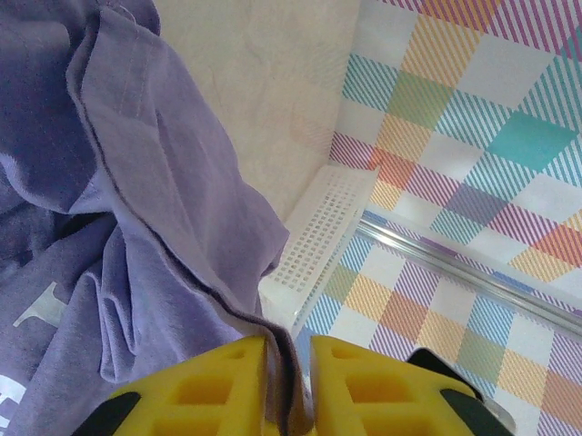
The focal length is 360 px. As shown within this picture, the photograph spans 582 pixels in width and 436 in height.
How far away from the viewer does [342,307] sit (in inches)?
31.99

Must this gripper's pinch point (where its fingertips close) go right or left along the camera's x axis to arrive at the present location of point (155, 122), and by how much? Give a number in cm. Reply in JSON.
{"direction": "left", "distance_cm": 5.4}

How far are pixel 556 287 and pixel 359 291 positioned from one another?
0.405 m

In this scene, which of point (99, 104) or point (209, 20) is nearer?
point (99, 104)

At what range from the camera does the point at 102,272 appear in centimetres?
16.6

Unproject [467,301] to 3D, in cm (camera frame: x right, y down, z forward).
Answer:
(42.1, 18.9, 81.9)

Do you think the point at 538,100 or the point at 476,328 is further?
the point at 476,328

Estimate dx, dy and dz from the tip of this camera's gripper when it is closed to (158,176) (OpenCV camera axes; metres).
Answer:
(-0.046, -0.050, 0.034)

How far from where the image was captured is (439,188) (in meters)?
0.695

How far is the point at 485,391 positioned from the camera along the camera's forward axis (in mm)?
724

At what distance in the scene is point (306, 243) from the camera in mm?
599

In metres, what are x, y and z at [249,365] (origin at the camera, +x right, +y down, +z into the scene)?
(-0.007, 0.030, 0.073)

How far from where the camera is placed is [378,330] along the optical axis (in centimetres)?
78.7

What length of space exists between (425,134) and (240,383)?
2.059ft

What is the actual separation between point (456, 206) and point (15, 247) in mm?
719

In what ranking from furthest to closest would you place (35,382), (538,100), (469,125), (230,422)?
1. (469,125)
2. (538,100)
3. (35,382)
4. (230,422)

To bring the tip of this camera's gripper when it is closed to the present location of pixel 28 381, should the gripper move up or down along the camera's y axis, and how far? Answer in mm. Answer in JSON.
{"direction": "down", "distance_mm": 38}

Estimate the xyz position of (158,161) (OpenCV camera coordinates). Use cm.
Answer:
(-4.7, -2.2, 13.3)

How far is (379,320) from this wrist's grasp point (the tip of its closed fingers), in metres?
0.761

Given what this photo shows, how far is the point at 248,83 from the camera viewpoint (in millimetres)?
313

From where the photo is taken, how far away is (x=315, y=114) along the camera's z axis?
0.527m

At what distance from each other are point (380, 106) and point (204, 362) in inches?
24.16

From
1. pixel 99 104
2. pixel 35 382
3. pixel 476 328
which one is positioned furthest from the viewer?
pixel 476 328

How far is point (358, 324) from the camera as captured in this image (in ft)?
2.600

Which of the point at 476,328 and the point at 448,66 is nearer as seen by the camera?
the point at 448,66

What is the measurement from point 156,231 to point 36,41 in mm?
92

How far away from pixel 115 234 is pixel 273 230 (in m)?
0.092
